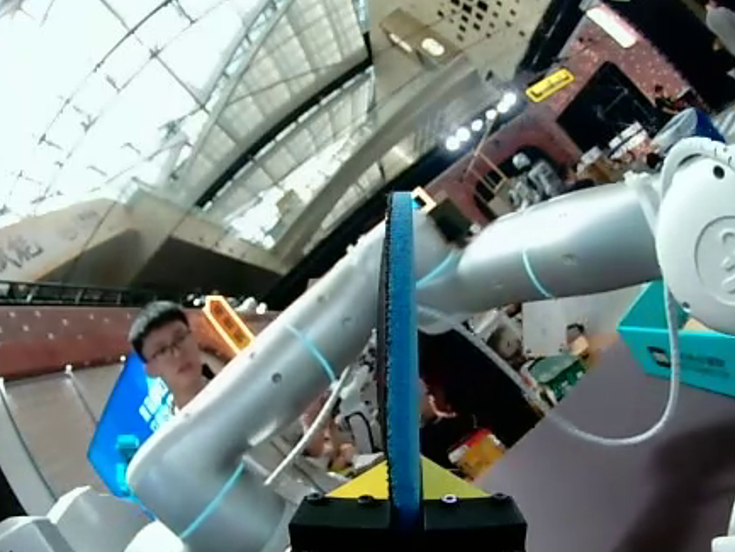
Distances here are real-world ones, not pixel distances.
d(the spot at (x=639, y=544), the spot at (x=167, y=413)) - 139 cm
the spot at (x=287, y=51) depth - 464 cm
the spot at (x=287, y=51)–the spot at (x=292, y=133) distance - 156 cm
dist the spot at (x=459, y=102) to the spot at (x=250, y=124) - 396 cm
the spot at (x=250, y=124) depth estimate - 521 cm
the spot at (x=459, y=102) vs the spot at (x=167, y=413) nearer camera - The spot at (x=167, y=413)
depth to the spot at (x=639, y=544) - 28 cm
